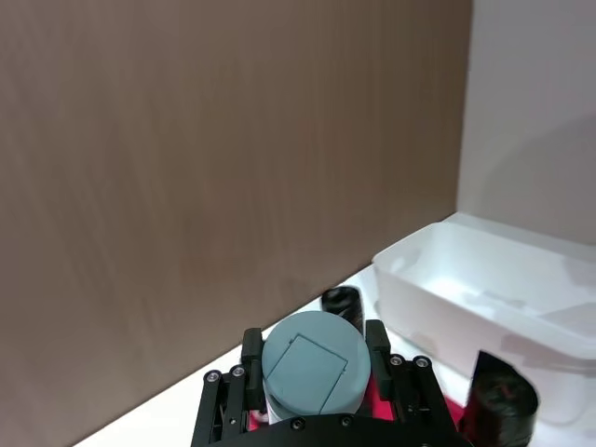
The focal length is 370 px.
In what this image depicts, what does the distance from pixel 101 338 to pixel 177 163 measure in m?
0.234

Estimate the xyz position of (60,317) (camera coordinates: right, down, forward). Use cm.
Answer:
(-26.9, 11.1, 41.1)

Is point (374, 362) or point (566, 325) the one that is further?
point (566, 325)

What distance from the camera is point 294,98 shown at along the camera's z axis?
535 millimetres

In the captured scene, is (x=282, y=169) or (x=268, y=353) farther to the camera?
(x=282, y=169)

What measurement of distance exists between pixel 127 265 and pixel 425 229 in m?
0.470

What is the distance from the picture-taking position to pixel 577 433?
40.2cm

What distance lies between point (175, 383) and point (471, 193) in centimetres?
76.7

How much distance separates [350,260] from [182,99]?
0.437 meters

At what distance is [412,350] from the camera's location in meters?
0.541

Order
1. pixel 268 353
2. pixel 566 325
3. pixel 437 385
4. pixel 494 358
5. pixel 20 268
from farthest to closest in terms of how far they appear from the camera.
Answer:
pixel 566 325
pixel 20 268
pixel 494 358
pixel 268 353
pixel 437 385

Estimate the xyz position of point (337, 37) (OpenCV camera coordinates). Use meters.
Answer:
(0.058, -0.275, 0.555)

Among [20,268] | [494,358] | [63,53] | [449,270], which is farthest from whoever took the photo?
[449,270]

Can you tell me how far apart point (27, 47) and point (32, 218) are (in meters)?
0.162

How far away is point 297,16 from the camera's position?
1.646 feet

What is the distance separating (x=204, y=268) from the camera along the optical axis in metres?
0.515

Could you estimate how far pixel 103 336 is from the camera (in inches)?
17.63

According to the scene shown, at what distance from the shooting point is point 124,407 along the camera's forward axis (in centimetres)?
49.1

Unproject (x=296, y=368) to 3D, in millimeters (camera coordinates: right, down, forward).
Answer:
(-1, 67, 164)

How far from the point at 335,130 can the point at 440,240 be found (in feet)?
0.890

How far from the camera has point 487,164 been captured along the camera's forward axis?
84.3cm

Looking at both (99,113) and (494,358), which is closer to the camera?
(494,358)

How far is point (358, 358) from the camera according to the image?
163 millimetres
